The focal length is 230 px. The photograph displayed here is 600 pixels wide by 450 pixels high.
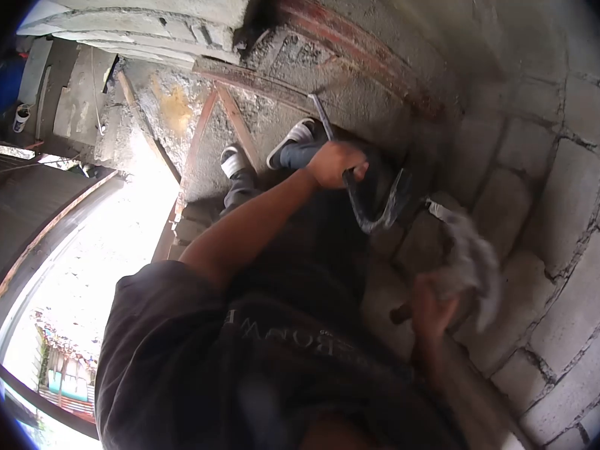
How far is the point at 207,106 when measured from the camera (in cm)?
97.2

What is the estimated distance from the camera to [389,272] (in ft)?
3.085

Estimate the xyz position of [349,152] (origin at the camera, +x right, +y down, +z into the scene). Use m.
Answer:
(0.084, -0.125, 0.380)

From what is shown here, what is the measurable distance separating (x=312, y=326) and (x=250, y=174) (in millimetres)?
982

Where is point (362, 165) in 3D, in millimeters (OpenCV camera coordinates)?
(108, -105, 384)

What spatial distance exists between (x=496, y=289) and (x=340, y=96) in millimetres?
805

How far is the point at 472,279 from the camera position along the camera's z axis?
17.6 cm

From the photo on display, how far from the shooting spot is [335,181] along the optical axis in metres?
0.386

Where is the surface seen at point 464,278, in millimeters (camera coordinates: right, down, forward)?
(169, 56, 189)

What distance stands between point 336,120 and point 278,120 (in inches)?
11.21

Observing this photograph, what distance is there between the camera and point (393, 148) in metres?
0.909

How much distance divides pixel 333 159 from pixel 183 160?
123.4 centimetres

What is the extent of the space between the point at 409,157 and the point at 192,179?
1095 mm

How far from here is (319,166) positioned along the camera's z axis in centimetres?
40.9

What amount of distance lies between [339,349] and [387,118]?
91.6 centimetres

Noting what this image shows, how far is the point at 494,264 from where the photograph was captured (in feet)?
0.520

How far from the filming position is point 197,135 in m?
1.032

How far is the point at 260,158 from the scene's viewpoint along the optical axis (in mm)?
1000
